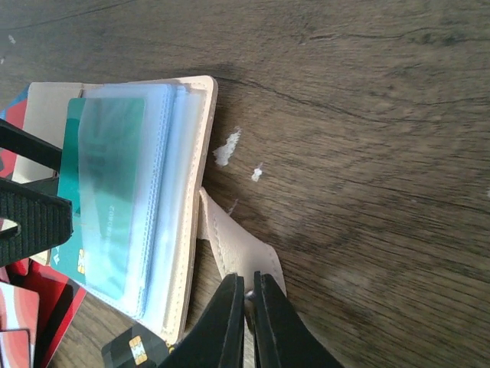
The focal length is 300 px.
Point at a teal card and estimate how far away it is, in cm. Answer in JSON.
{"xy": [101, 146], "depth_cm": 13.2}
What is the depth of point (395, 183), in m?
0.09
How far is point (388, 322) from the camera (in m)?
0.08
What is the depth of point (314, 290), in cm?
9.5
